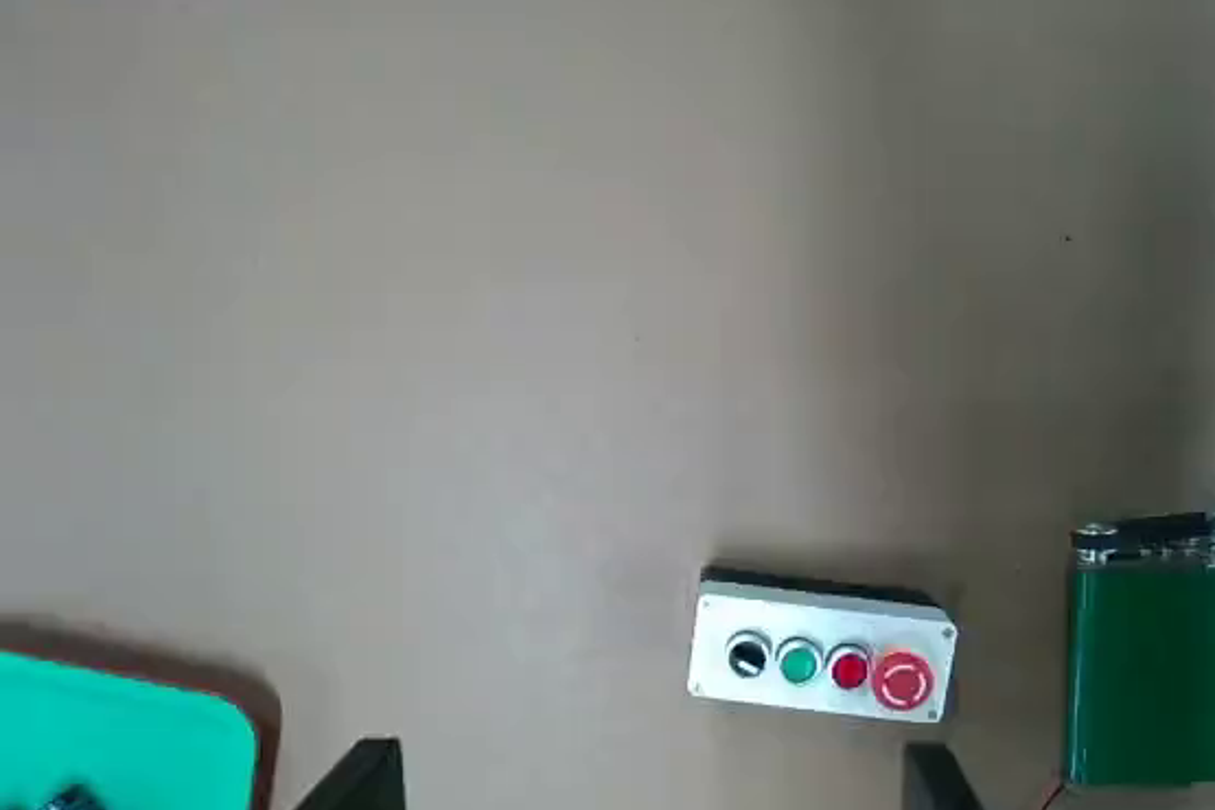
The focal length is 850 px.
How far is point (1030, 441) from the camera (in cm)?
59.9
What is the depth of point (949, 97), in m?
0.560
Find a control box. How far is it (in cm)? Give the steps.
Position in the image: (780, 642)
Endpoints: (695, 631), (950, 661)
Apparent span = √((950 − 695)² + (661 − 631)²) = 257 px
True span ≈ 16.8 cm
Depth = focal length × true span ÷ apparent span = 850 × 16.8 ÷ 257 = 55.6 cm
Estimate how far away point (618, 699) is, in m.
0.635
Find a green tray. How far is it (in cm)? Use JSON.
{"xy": [167, 754], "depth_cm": 63.5}
